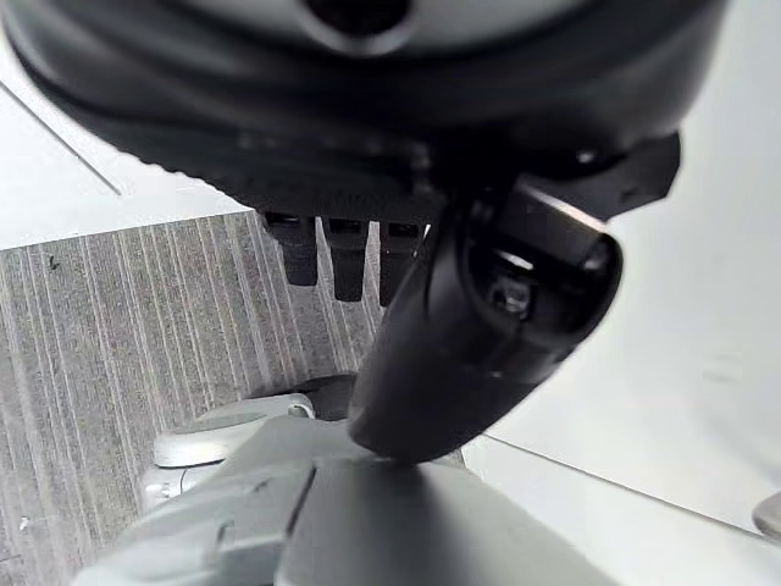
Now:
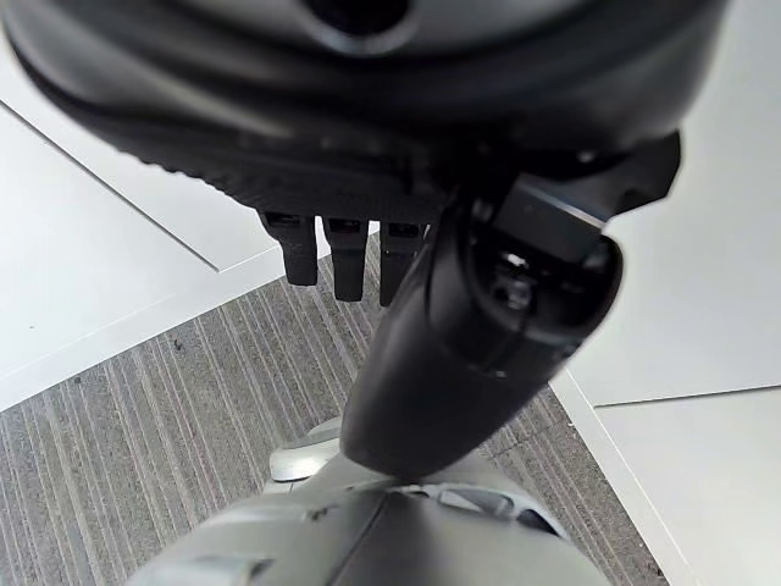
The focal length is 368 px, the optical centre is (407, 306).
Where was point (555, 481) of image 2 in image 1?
hidden
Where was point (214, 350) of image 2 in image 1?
[98, 281]
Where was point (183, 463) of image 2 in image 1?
[36, 400]
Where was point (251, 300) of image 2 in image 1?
[157, 235]
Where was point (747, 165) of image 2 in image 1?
[677, 329]
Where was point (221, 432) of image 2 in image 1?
[89, 376]
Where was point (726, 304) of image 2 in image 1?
[616, 421]
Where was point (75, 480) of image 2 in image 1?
out of view
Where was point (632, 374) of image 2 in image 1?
[521, 427]
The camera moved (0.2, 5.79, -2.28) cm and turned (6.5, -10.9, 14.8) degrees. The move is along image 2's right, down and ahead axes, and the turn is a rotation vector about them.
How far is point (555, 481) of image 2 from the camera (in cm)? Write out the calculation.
Match in image 1: hidden, so can't triangulate
Depth by eye ≈ 56.0 cm
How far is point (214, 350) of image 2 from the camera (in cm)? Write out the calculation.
Match in image 1: (98, 281)
Lens distortion: small
Corrected for the turn = (98, 281) rotated by (-6.5, 10.9, -14.8) degrees = (208, 385)
Parallax in y = 385 − 350 = 35 px
Pixels from centre = 385 − 306 = 79 px
Depth = (focal length × move down − pixels from centre × move ahead) ÷ parallax = (368 × 5.79 − 79 × (-2.28)) ÷ 35 = (2130.72 − (-180.12)) ÷ 35 = 2310.84 ÷ 35 = 66.0 cm
